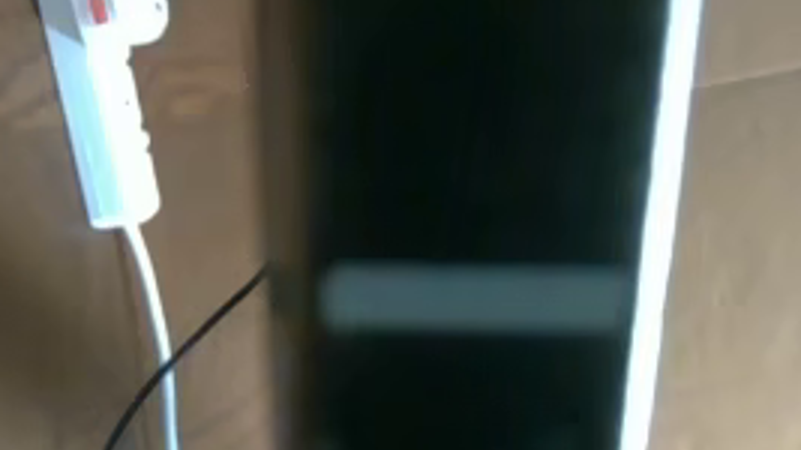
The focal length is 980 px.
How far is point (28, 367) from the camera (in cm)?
47.1
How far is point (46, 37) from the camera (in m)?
0.55
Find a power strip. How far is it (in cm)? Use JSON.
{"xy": [106, 13], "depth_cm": 53.3}
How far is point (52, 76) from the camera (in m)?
0.55
